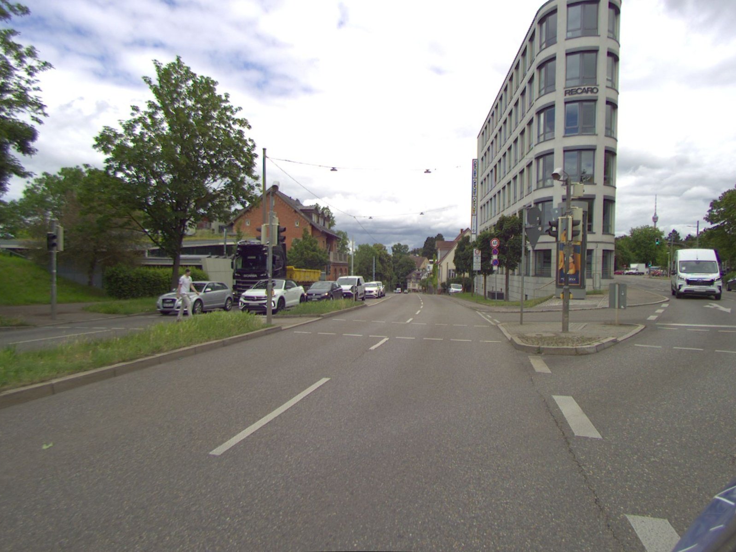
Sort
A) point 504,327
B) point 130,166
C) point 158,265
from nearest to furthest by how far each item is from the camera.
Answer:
point 504,327 → point 130,166 → point 158,265

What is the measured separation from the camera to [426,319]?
1700 centimetres

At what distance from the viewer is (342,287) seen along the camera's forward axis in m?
31.6

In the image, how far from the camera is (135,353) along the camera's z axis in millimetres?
7571

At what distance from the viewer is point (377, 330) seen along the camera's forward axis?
12.8m

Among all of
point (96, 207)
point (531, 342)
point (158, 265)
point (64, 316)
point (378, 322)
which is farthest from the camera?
point (158, 265)

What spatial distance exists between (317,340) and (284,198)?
4995 cm

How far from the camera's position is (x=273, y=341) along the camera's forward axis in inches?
404

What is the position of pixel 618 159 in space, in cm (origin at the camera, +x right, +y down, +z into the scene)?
(1871, -834, 3420)

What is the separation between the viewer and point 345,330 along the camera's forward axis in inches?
496

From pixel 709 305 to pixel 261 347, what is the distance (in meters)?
19.2

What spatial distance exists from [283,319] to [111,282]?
16.4m

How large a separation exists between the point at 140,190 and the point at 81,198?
4716 mm

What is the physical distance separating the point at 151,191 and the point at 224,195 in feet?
13.6

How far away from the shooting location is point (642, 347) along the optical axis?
30.6 ft

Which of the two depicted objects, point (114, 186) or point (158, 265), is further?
point (158, 265)

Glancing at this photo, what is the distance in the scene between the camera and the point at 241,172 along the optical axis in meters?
22.1

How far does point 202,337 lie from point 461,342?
566 centimetres

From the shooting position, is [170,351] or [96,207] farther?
[96,207]

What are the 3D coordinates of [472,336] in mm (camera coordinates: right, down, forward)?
(2601, 1459, 11478)

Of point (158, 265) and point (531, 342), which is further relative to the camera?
point (158, 265)

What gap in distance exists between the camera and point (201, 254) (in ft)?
123

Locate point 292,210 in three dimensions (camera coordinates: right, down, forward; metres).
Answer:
(-9.75, -8.11, 58.85)
